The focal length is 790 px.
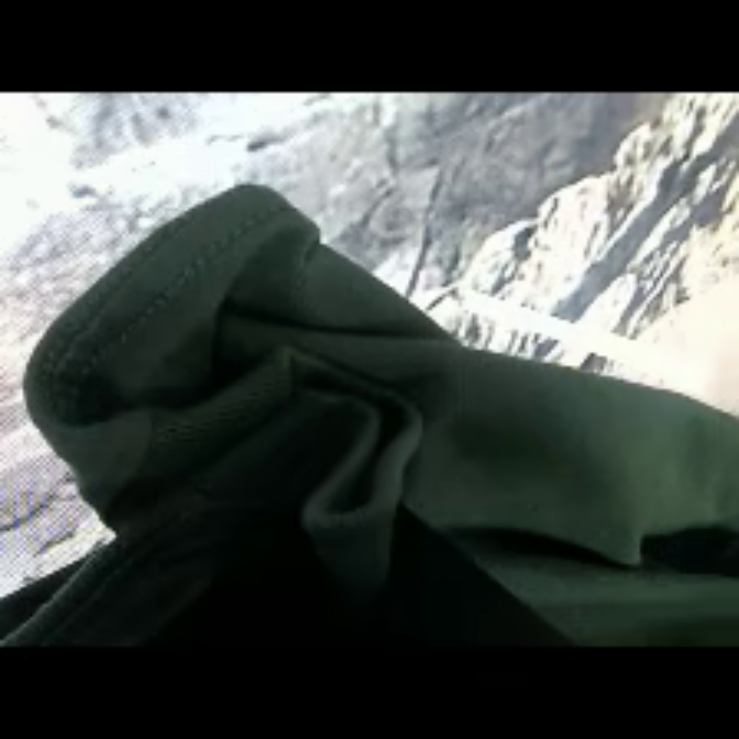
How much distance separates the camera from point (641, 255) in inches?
8.60

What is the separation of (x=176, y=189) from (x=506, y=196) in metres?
0.080

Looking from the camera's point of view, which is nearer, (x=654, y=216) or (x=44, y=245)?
(x=44, y=245)

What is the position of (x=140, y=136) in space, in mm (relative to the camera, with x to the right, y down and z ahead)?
(-40, -48, 153)

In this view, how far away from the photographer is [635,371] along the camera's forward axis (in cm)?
23.8

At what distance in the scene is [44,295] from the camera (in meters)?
0.160

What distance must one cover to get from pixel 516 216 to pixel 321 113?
2.30 inches

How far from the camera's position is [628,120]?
197 mm

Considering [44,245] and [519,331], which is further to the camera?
[519,331]

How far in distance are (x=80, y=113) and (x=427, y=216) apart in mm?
80

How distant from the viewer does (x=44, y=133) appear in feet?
0.480

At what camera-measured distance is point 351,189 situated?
6.93 inches

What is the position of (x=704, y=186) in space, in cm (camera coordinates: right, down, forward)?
(9.8, -5.4, 21.6)

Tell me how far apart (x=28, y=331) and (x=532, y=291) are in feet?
0.409

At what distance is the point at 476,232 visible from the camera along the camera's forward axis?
0.194m

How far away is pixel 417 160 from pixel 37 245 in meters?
0.083

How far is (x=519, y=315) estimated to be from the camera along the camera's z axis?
0.694 feet

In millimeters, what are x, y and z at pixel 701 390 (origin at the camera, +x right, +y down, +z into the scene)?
(113, 2, 253)

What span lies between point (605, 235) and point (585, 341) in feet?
0.101

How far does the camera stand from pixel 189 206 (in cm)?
16.3
